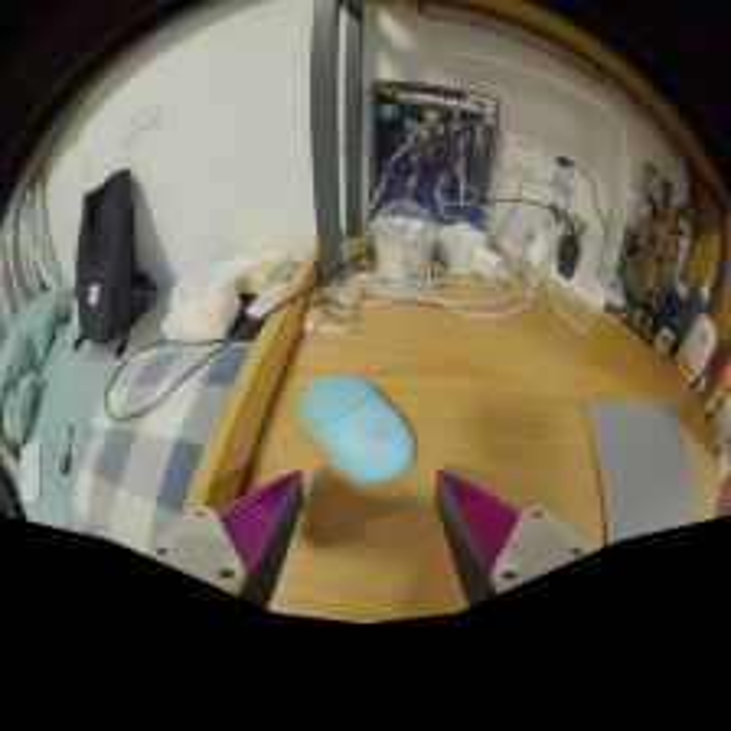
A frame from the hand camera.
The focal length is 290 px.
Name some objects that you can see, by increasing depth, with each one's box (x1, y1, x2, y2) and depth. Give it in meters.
- light blue computer mouse: [297, 375, 414, 483], 0.210 m
- clear plastic dome container: [369, 199, 437, 281], 0.330 m
- white cable: [356, 274, 516, 307], 0.363 m
- white power adapter: [473, 248, 506, 284], 0.378 m
- white power adapter: [441, 222, 486, 274], 0.379 m
- white power strip: [548, 264, 607, 313], 0.386 m
- white plastic bag: [160, 284, 241, 343], 0.433 m
- white power strip: [245, 271, 294, 320], 0.493 m

